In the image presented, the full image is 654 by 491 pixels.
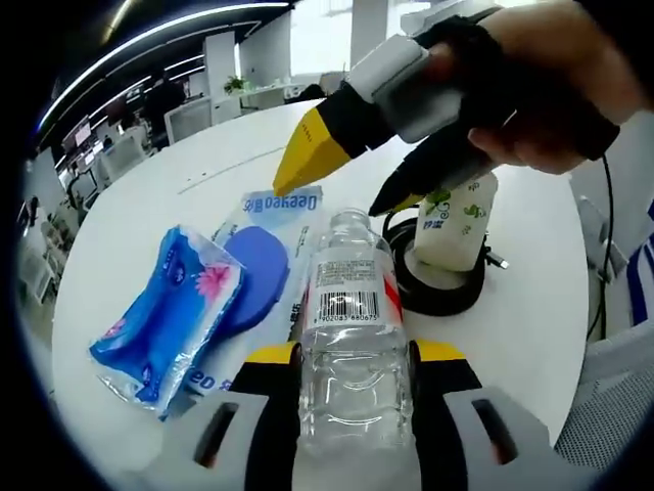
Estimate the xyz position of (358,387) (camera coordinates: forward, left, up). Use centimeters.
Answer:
(8.4, -0.5, -6.1)

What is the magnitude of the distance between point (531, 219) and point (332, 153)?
1.136 feet

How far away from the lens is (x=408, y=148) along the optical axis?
394 millimetres

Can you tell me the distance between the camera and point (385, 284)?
11.1cm

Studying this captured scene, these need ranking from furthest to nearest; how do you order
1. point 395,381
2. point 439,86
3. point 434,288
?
point 434,288
point 395,381
point 439,86

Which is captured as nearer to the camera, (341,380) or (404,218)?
(341,380)

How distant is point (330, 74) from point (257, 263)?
306.1cm

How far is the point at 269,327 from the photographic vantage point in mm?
139

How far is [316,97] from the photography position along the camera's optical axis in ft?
6.579

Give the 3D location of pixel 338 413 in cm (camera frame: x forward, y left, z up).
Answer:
(7.8, 0.4, -7.3)

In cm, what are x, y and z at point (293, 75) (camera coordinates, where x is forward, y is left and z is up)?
(309.1, 106.5, 346.1)

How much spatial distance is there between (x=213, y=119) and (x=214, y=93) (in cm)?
378.6

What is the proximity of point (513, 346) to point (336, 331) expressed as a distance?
0.154 meters

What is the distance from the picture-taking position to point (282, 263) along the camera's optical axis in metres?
0.172

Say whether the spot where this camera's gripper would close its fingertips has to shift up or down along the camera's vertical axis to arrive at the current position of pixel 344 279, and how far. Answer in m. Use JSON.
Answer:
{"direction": "up", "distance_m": 0.036}

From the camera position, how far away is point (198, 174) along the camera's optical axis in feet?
1.078

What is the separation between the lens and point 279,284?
0.519ft

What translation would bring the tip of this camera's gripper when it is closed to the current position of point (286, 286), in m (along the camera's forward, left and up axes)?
(0.036, 0.045, 0.024)

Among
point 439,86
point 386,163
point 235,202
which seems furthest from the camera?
point 386,163

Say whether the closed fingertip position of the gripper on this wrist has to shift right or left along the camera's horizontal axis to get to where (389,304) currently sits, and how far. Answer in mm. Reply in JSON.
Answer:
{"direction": "right", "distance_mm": 23}

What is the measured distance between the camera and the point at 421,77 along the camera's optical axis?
2.30 inches

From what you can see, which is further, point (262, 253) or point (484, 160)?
point (262, 253)

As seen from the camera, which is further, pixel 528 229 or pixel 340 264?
pixel 528 229

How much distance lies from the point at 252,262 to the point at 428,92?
170 mm

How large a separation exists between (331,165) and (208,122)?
195.4 cm

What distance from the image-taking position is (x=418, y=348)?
90mm

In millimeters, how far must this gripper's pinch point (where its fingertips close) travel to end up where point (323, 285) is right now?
38
